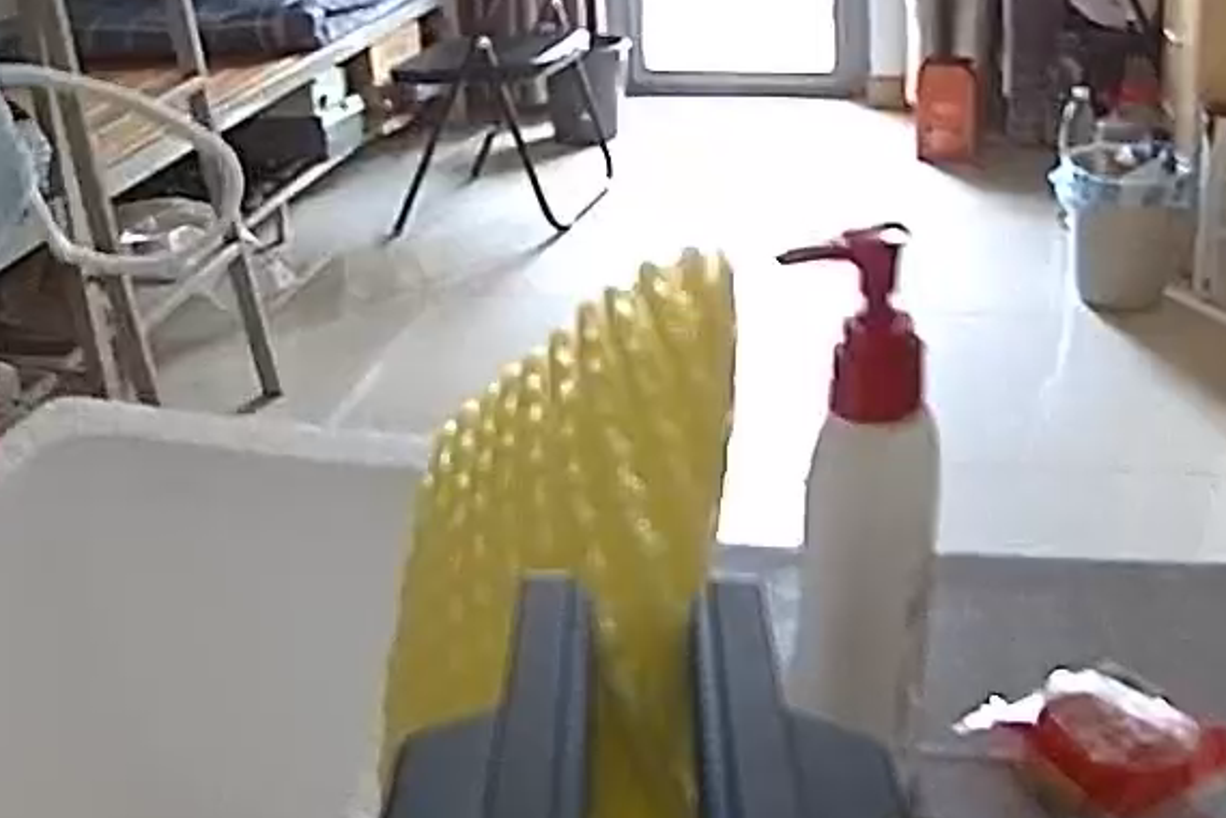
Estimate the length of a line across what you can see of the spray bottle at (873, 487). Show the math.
Actual size ≈ 3.6 cm
Edge pixels: (806, 487), (935, 487)
Size in the image = 935 − 806 = 129 px
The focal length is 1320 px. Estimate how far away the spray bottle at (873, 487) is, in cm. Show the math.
Depth = focal length × actual size / size in the image = 1320 × 3.6 / 129 = 36.8 cm
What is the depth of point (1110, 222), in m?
2.511
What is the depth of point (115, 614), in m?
0.340
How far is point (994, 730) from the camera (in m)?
0.426
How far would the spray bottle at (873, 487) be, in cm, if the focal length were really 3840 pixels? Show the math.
Depth = focal length × actual size / size in the image = 3840 × 3.6 / 129 = 107.2 cm
